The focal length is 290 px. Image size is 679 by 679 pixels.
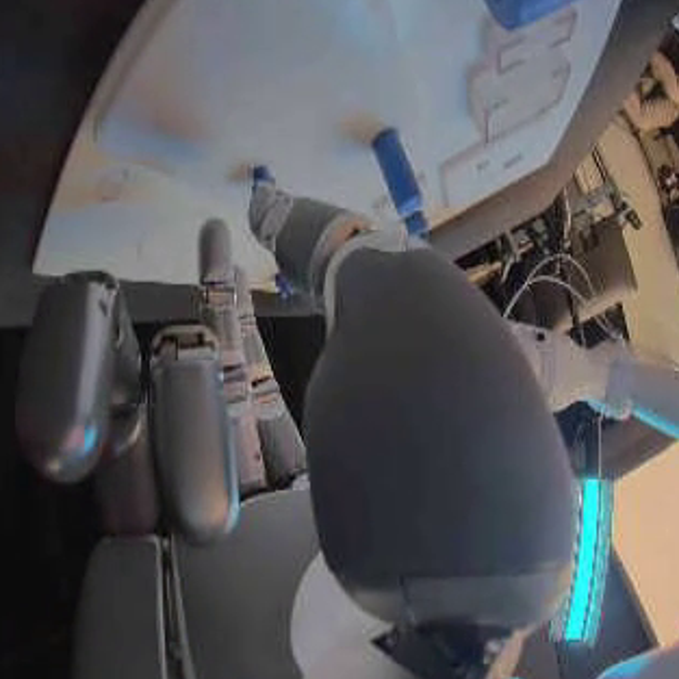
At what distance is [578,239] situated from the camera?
1240 mm

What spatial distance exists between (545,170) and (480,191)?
15.7 centimetres

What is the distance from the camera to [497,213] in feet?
1.546

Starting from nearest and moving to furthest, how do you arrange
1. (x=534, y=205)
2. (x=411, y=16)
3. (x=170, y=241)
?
(x=411, y=16) < (x=170, y=241) < (x=534, y=205)

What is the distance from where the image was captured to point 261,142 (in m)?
0.134

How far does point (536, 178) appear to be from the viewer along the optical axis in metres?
0.376

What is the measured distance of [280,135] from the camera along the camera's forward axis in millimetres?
136

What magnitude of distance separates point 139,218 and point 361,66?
0.456 ft

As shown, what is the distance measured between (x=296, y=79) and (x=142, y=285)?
188 millimetres

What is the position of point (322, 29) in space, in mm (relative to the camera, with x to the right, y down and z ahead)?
(-5, -99, 90)

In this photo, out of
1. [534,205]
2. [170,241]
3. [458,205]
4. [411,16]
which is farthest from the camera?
[534,205]

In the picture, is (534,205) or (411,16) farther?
(534,205)

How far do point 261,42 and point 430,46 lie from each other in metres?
0.086

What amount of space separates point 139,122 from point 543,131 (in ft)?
1.118

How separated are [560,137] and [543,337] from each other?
0.235 m

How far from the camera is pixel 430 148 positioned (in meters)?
0.202

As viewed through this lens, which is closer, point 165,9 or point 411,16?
point 165,9

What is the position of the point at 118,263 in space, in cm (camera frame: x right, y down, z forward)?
(-15.3, -4.0, 16.4)

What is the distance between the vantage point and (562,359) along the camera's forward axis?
390 mm

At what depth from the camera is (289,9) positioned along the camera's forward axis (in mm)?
78

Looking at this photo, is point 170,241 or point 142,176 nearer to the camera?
point 142,176

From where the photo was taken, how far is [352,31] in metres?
0.095

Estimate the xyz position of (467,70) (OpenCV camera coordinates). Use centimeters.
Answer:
(7.9, -12.6, 13.5)
